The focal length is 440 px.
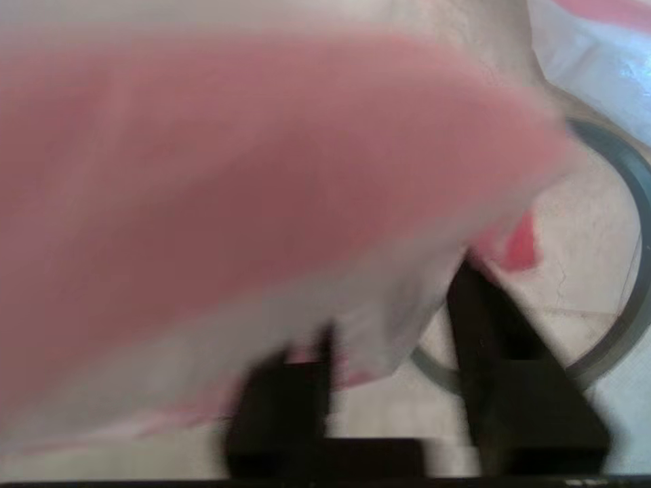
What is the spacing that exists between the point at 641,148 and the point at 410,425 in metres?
0.315

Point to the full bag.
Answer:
[185, 204]

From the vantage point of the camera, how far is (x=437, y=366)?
0.389 metres

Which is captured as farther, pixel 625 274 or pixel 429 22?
pixel 625 274

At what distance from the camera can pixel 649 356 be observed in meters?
0.402

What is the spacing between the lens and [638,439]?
0.427m

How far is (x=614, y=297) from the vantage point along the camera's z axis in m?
0.383

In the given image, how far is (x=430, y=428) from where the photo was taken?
404 mm

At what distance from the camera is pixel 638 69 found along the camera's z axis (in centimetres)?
24.3

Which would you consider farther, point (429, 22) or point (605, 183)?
point (605, 183)

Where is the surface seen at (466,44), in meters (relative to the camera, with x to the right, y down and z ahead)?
(0.105, -0.148, 0.316)

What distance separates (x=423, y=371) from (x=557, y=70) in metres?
0.268

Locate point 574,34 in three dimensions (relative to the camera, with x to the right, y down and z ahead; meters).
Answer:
(0.153, -0.129, 0.256)

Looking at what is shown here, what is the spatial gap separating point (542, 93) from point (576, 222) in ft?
0.376

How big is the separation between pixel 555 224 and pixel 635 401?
0.217 meters

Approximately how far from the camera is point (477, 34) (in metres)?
0.314

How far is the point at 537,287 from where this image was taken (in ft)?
1.237

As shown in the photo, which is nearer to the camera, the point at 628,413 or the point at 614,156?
the point at 614,156
